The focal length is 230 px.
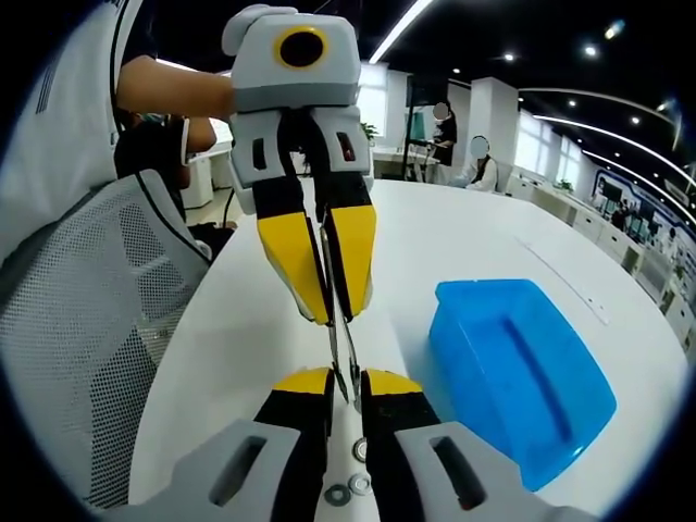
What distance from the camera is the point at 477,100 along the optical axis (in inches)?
114.51

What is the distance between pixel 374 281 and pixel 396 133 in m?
4.342

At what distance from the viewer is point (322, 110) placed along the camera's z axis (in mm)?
119

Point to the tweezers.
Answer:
(351, 350)

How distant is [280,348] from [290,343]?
1.1cm

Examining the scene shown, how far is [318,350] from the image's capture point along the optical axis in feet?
0.583

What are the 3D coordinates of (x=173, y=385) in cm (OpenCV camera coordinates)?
(-14.1, 9.5, 12.4)

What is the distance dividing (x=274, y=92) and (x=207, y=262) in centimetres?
24.7

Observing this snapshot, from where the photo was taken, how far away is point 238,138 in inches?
3.97

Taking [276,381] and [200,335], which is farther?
[200,335]

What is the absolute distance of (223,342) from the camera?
173 millimetres

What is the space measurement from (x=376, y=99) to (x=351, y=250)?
14.936 ft

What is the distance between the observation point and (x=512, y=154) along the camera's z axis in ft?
10.366

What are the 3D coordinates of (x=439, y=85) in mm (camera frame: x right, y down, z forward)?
(717, -1442, 1310)

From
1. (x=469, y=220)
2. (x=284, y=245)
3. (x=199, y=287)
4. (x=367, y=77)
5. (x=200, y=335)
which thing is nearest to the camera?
(x=284, y=245)

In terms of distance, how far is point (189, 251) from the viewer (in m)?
0.242

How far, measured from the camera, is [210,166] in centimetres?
305.3

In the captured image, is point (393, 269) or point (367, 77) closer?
point (393, 269)
